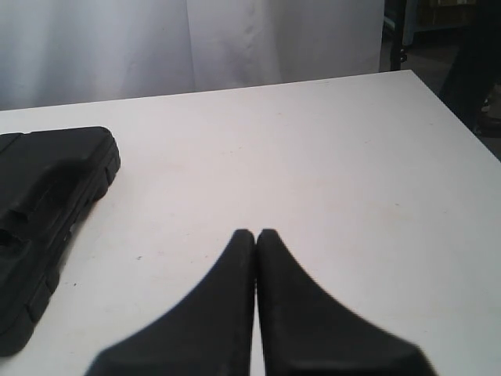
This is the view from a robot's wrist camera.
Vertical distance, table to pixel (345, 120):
0.0 centimeters
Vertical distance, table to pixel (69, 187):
2.9 centimeters
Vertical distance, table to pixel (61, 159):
5.4 centimeters
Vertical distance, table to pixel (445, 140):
0.0 centimeters
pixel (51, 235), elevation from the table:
3.9 centimeters
